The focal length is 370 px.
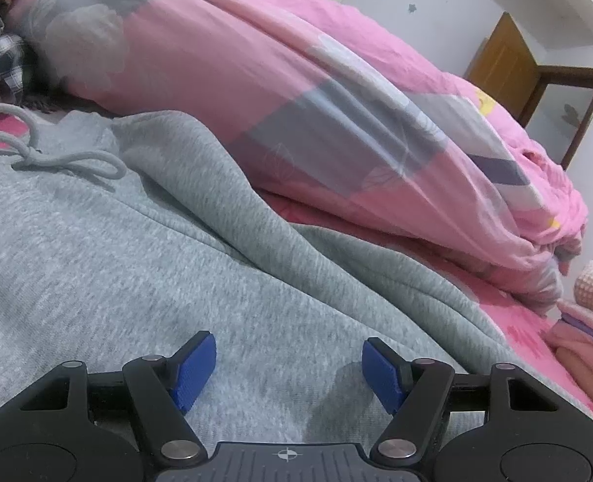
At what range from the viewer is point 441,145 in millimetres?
415

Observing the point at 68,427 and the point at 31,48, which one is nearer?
the point at 68,427

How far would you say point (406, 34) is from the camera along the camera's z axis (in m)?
2.15

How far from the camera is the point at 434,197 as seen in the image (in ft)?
1.46

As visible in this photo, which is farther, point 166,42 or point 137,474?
point 166,42

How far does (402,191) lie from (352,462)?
0.41 metres

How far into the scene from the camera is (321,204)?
447 mm

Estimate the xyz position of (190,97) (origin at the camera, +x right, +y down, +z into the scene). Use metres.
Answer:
(-0.107, -0.147, 0.343)

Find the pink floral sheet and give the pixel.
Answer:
(518, 322)

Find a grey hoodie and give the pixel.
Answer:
[92,268]

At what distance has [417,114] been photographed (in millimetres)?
397

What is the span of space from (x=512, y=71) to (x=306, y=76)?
8.702 feet

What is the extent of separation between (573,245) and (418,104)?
843mm

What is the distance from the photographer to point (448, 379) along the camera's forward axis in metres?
0.09

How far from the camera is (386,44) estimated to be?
1.326ft

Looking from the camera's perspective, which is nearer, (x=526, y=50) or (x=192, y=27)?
(x=192, y=27)

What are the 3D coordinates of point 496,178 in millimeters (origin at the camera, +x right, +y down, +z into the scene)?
(292, -94, 474)

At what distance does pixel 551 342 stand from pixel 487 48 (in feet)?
7.24

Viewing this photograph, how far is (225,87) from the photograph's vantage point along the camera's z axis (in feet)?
1.13
